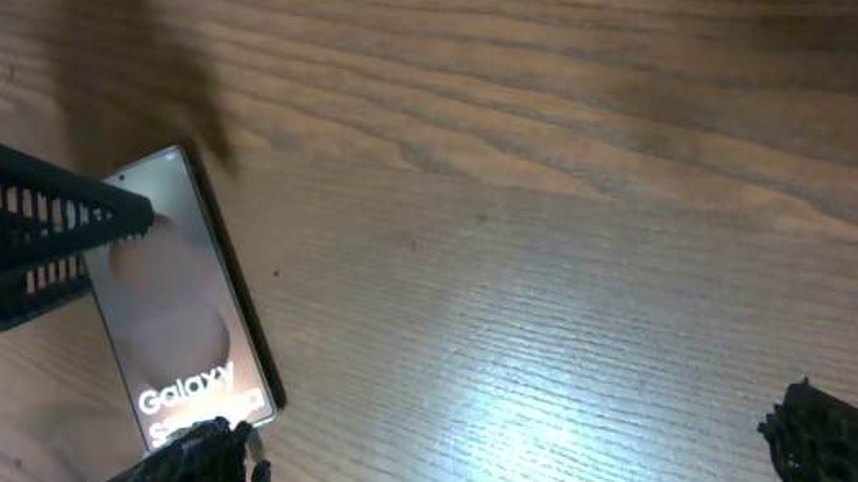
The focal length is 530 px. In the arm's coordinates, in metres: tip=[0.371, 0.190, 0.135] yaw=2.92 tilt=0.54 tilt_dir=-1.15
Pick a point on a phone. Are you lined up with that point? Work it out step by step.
Phone: at (189, 346)
Spot straight below the gripper: (604, 337)
Error right in the picture ≈ -0.230 m
Error up in the picture ≈ -0.018 m
Picture right, in the arm's axes = (cos(yaw), sin(yaw)) = (cos(2.92), sin(2.92)) = (-0.976, 0.220)
Picture up, in the arm's axes = (-sin(yaw), cos(yaw)) = (-0.220, -0.976)
Move = error right * picture right + error up * picture up = -0.230 * (-0.976, 0.220) + (-0.018) * (-0.220, -0.976) = (0.228, -0.033) m
Target = tip + move = (0.371, 0.190) + (0.228, -0.033) = (0.599, 0.157) m
Length of the move = sqrt(0.228^2 + (-0.033)^2) = 0.230 m
Lined up (within 0.02 m)? 0.230 >= 0.02, so no
